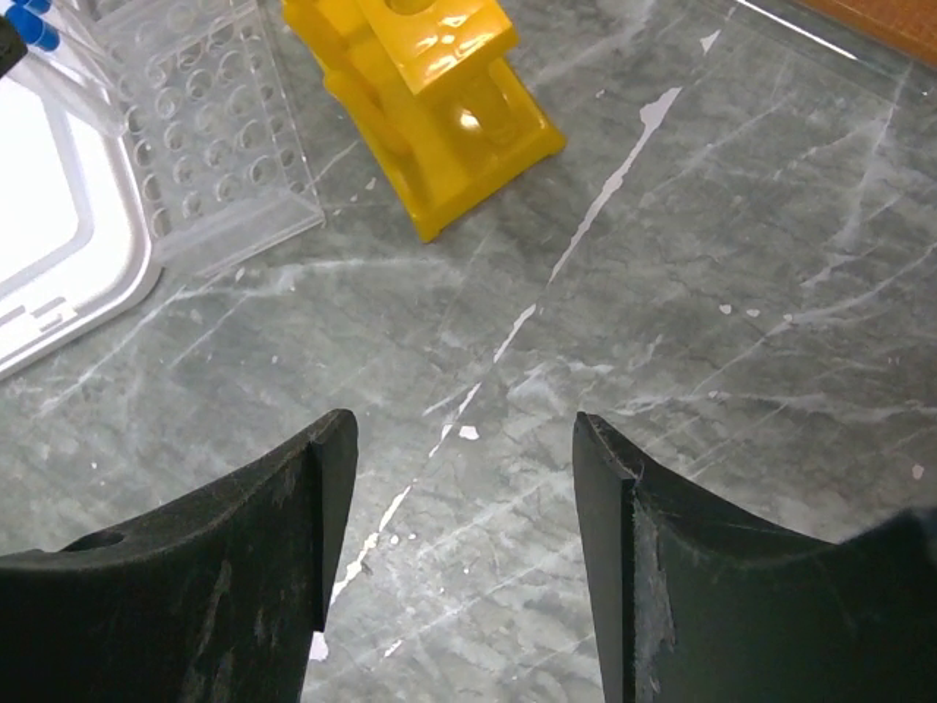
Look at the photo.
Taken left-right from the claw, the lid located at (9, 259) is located 25.5 cm to the left.
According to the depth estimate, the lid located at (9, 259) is 34.2 cm from the camera.
